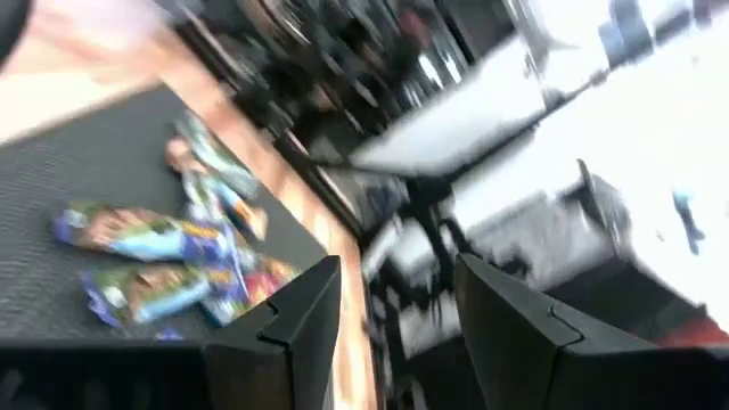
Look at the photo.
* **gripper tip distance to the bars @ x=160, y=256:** 24.3 centimeters
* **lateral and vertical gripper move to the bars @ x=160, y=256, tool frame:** left 17.1 centimeters, then down 7.6 centimeters
